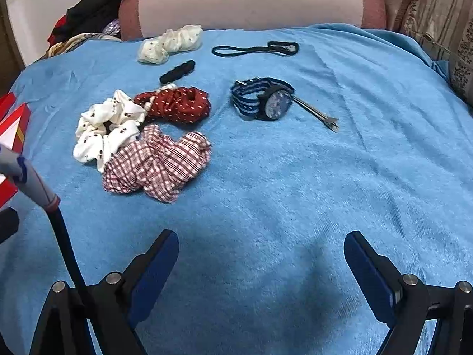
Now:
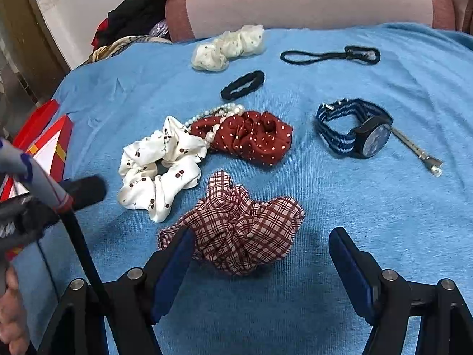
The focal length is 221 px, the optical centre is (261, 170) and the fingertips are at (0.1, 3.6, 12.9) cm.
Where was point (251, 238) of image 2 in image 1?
[169, 155]
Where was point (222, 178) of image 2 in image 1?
[154, 128]
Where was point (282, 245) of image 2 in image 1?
[191, 162]
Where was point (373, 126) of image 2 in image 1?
[271, 91]
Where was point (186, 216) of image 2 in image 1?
[125, 148]
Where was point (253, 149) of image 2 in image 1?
[178, 110]
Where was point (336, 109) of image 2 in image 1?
[248, 85]
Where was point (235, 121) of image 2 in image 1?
[167, 93]
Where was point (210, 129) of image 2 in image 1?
[148, 100]
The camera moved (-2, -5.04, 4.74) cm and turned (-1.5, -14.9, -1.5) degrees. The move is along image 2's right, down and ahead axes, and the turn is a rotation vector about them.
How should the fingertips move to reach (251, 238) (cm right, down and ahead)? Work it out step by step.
Match in image 1: (169, 155)
Lens distortion: small
With the camera's turn undone = (169, 155) rotated by (1.5, 14.9, 1.5) degrees = (231, 149)
Parallax in y = 149 - 238 = -89 px
Pixels from centre = 149 - 170 = -21 px
Depth = (focal length * move down - pixels from centre * move ahead) / parallax = (221 * (-5.04) - (-21) * 4.74) / (-89) = (-1113.84 - (-99.54)) / (-89) = -1014.3 / (-89) = 11.4 cm
Right of the camera = (x - centre x) * depth / focal length = (251 - 261) * 11.4 / 221 = -0.5 cm
Down from the camera = (y - centre y) * depth / focal length = (238 - 170) * 11.4 / 221 = 3.5 cm
From the fingertips = (right, down, depth) - fingertips = (-0.5, 3.5, 11.4) - (0.1, 3.6, 12.9) = (-0.6, -0.1, -1.5) cm
Would the fingertips close on that exact spot? yes
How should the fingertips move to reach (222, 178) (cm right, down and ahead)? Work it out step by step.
Match in image 1: (154, 128)
Lens distortion: too large to triangulate
Depth by eye ≈ 15.1 cm
Right of the camera = (x - centre x) * depth / focal length = (222 - 261) * 15.1 / 221 = -2.7 cm
Down from the camera = (y - centre y) * depth / focal length = (178 - 170) * 15.1 / 221 = 0.5 cm
From the fingertips = (right, down, depth) - fingertips = (-2.7, 0.5, 15.1) - (0.1, 3.6, 12.9) = (-2.8, -3.1, 2.2) cm
Would the fingertips close on that exact spot? no
